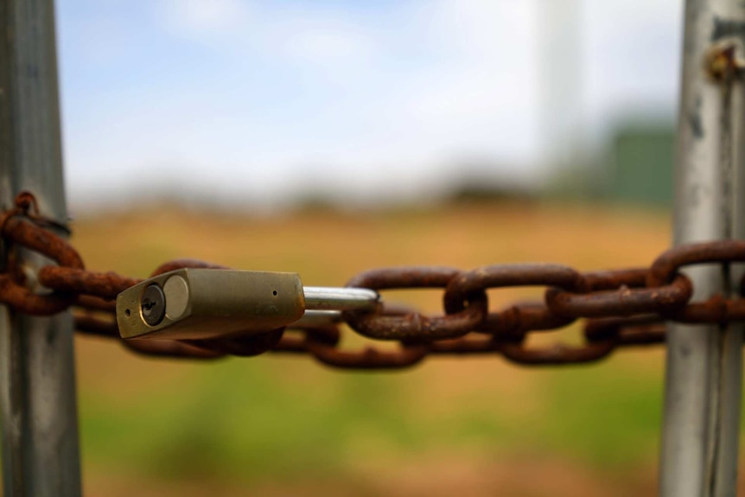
- What distance separates the padlock located at x=208, y=304 from the camera? (Unit: inches) Digits only.
= 10.6
